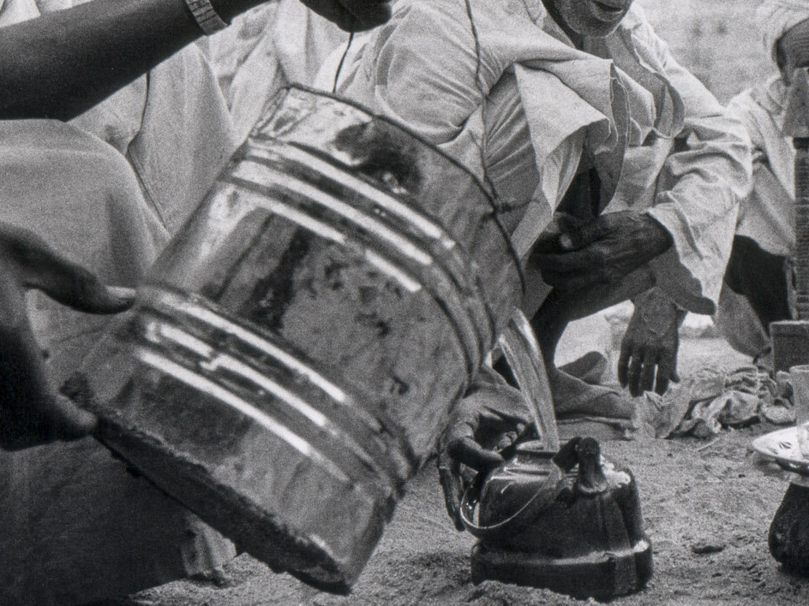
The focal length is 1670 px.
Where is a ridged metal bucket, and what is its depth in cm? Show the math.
Position in the image: (307, 337)
Edges: (209, 522), (409, 133)
Span in pixels = √((409 − 209)² + (522 − 133)²) = 437 px
True span ≈ 27.7 cm
Depth = focal length × true span / span in pixels = 1670 × 27.7 / 437 = 105.9 cm
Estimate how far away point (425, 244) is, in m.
1.07
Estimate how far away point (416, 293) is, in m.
1.07
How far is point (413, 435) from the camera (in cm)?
108.4
